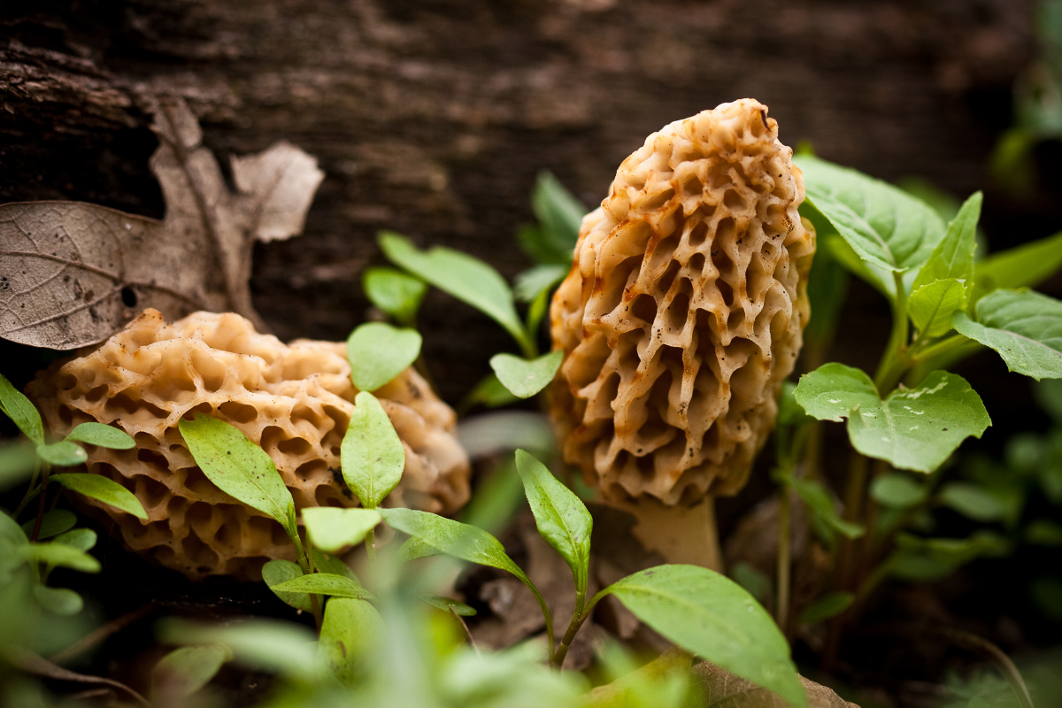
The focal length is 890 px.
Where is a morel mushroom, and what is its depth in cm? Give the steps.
Position in the image: (684, 322)
Opposite edges: (642, 538), (726, 105)
Size in the image = √((726 − 642)² + (538 − 105)²) = 441 px
True size ≈ 7.3 cm
Depth = focal length × true size / size in the image = 890 × 7.3 / 441 = 14.7 cm
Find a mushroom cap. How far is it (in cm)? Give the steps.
Position in the image: (259, 409)
Opposite edges: (42, 411), (466, 457)
Size in the image = √((466 − 42)² + (457 − 411)²) = 426 px
True size ≈ 7.1 cm
Depth = focal length × true size / size in the image = 890 × 7.1 / 426 = 14.8 cm
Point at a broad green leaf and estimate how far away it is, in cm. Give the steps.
Position in the image: (897, 414)
Opposite edges: (793, 393), (982, 431)
Size in the image = √((982 − 793)² + (431 − 393)²) = 193 px
True size ≈ 2.9 cm
Depth = focal length × true size / size in the image = 890 × 2.9 / 193 = 13.4 cm
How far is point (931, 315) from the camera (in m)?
0.147
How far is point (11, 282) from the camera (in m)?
0.145
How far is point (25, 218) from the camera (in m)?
0.148
